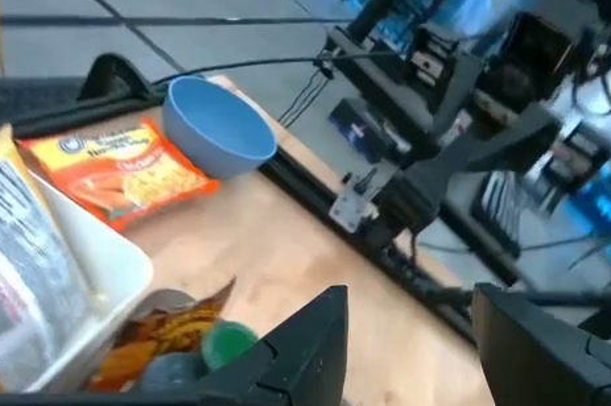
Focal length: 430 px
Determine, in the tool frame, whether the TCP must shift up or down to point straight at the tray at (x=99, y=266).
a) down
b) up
a

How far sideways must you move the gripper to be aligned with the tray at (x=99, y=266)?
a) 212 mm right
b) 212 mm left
b

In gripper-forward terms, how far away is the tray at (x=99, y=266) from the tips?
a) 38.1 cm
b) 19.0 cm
b

